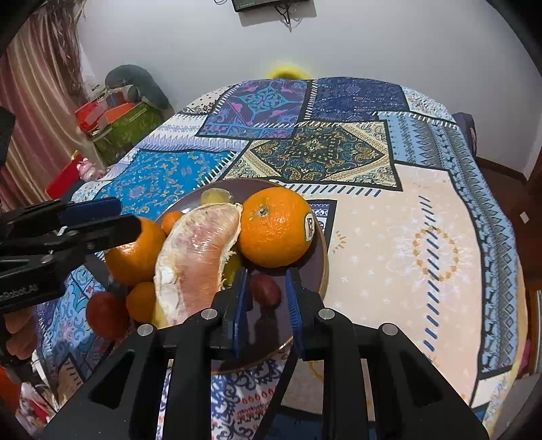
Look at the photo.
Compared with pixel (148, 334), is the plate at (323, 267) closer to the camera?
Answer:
no
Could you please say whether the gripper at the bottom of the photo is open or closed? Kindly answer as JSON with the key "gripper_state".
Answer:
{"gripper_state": "open"}
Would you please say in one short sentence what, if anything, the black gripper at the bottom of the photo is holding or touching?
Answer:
The gripper doesn't appear to be holding anything, though its fingers reach over the dark plate of fruit.
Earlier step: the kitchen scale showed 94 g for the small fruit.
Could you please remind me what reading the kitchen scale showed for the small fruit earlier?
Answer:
It showed 94 g.
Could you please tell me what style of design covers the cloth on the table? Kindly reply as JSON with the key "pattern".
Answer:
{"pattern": "patchwork"}
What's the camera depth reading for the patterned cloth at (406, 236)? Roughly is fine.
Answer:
~6 inches
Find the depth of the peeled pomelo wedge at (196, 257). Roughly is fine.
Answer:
~5 inches
